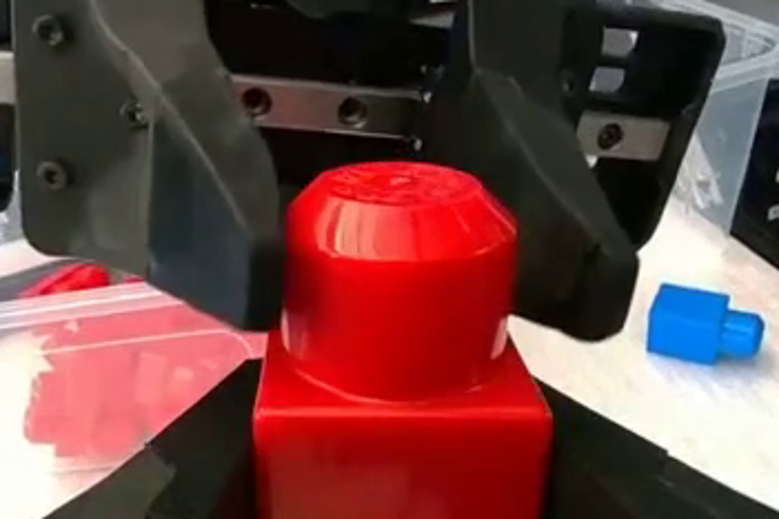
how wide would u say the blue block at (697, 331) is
About 4.1 centimetres.
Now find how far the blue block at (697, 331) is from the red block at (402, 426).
About 40.4 centimetres.
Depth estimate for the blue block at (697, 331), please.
About 41.2 centimetres.
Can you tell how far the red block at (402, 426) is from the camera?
About 7.6 centimetres.
